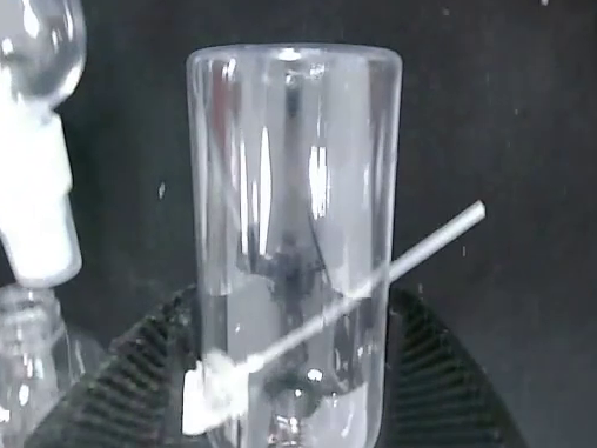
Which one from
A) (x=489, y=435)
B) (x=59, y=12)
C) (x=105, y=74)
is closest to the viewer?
(x=489, y=435)

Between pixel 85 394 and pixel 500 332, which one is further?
pixel 500 332

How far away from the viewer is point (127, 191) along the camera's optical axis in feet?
0.496

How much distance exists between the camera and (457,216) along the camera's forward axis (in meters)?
0.153

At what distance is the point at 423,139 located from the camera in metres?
0.143

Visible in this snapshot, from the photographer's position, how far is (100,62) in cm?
13.6

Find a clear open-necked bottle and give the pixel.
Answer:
(293, 169)

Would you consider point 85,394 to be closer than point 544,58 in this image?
Yes

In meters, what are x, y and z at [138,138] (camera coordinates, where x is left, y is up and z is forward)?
(0.044, 0.023, 0.144)

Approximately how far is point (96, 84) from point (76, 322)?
0.080 metres

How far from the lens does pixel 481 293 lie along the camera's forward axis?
0.164 m

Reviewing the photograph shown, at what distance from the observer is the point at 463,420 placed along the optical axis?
9.1cm

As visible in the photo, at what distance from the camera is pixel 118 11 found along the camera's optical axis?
13.0 cm

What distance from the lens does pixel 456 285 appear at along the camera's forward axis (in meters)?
0.163

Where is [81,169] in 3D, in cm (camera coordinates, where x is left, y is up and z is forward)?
(6.1, 1.5, 14.9)

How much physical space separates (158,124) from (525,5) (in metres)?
0.095

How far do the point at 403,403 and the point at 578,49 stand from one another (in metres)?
0.096
